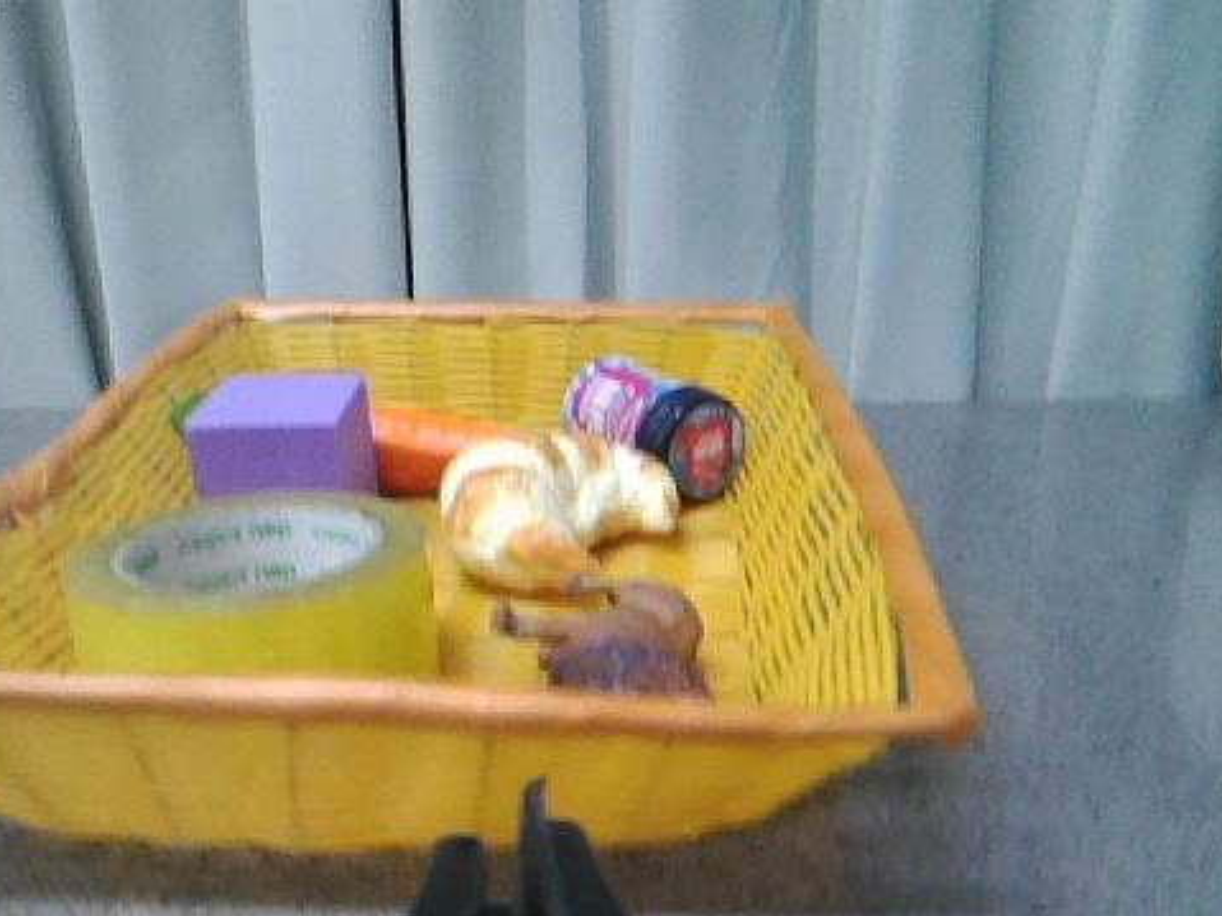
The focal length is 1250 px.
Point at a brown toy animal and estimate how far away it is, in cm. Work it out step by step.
Position in the image: (636, 644)
Endpoints: (492, 624), (698, 640)
Size in the image = sqrt((698 - 492)**2 + (640 - 624)**2) = 207 px
Actual size ~ 6.4 cm
Distance from the camera = focal length * actual size / size in the image = 1250 * 6.4 / 207 = 38.6 cm
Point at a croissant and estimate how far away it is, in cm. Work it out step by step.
Position in the image: (529, 496)
Endpoints: (442, 511), (677, 511)
Size in the image = 677 - 442 = 235 px
Actual size ~ 9.6 cm
Distance from the camera = focal length * actual size / size in the image = 1250 * 9.6 / 235 = 51.1 cm
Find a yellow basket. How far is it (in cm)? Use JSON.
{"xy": [172, 759], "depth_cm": 29.7}
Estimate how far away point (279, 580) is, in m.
0.43
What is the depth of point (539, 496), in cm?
46.8
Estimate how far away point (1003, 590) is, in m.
0.48
